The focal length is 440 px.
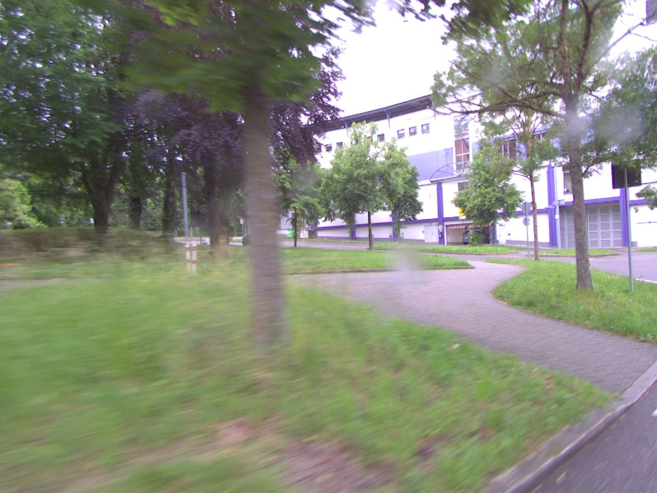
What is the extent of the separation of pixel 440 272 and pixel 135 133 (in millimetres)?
12744

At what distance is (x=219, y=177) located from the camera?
753 inches

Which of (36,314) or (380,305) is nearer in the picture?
(36,314)

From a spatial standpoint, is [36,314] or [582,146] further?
[582,146]

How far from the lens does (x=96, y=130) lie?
50.9 feet

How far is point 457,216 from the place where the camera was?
54.4 meters

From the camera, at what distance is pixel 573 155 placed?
347 inches

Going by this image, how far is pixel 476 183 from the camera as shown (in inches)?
1744

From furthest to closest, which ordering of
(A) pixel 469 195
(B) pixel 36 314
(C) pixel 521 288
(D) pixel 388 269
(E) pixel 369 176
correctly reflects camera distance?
(A) pixel 469 195 > (E) pixel 369 176 > (D) pixel 388 269 > (C) pixel 521 288 > (B) pixel 36 314

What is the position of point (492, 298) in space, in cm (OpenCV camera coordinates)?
(360, 109, 954)

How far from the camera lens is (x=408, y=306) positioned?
27.5ft

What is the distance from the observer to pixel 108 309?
4398 mm

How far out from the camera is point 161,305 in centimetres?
487

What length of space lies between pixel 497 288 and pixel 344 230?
56.0m

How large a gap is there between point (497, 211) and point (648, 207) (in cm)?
1290

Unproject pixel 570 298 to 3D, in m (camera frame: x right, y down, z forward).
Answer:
(4.75, 0.99, 8.47)

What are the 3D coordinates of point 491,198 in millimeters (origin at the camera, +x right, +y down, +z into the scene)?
(15600, -4449, 41454)

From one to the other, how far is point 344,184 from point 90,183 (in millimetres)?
16604

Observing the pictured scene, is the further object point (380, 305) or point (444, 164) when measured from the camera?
point (444, 164)

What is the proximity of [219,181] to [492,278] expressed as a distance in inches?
474

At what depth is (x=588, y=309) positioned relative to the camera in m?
7.79

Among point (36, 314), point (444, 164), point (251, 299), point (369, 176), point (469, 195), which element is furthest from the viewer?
point (444, 164)

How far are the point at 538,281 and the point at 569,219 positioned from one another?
138 ft
